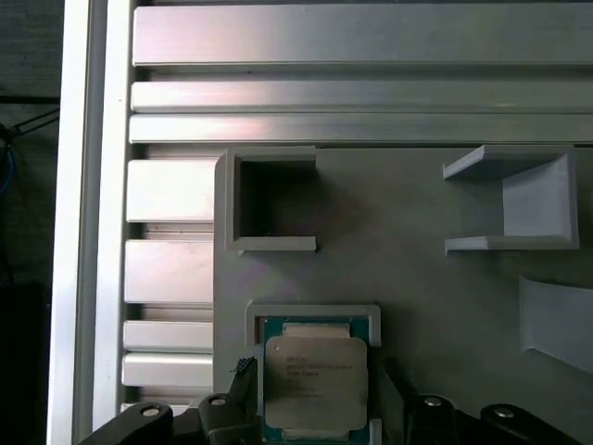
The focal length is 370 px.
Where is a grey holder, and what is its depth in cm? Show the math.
Position in the image: (534, 175)
Edge pixels: (509, 146), (512, 250)
Span in pixels = √((512 - 509)² + (250 - 146)²) = 104 px
Real span ≈ 3.8 cm
Distance = focal length × real span / span in pixels = 370 × 3.8 / 104 = 13.5 cm
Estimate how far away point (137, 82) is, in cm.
18.7
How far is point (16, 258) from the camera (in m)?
1.05
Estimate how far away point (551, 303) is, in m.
0.15
